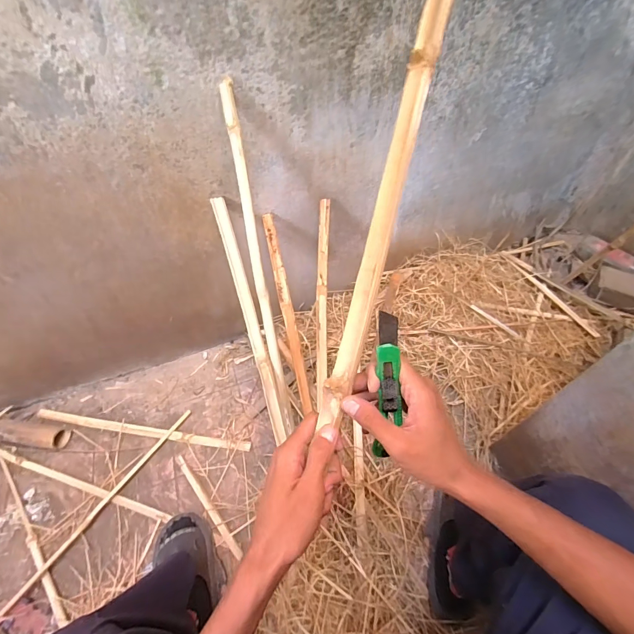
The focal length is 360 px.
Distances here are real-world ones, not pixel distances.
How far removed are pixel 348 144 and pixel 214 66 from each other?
1.034 ft

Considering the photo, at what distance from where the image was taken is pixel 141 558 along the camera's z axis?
0.86 m

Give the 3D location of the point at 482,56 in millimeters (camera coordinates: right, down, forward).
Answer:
(340, -537, 698)

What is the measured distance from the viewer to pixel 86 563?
84.7 cm

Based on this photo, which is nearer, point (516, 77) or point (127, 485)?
point (516, 77)

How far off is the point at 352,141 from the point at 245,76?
0.887 ft

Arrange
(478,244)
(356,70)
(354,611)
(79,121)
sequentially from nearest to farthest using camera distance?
(79,121), (356,70), (354,611), (478,244)

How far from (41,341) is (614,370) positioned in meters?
1.16

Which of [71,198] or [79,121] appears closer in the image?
[79,121]

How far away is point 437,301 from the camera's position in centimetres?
104.8

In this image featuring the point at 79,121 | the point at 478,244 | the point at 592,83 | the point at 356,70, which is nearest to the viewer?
the point at 79,121

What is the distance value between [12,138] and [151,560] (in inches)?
34.43

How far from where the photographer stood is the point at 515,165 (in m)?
0.99

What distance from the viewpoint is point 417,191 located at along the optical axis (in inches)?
36.09

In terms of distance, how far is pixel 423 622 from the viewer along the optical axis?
74.3 centimetres

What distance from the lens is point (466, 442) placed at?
3.081ft

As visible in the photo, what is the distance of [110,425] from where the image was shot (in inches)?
40.17

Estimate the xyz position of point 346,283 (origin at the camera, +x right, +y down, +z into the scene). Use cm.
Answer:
(9.4, -10.7, 111.7)

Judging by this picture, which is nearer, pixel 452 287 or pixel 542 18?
pixel 542 18

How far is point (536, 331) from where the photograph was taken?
3.425 ft

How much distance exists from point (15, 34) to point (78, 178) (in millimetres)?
210

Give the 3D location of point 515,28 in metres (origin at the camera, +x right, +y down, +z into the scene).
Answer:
(0.399, -0.582, 0.677)

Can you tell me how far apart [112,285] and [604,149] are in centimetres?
145.1
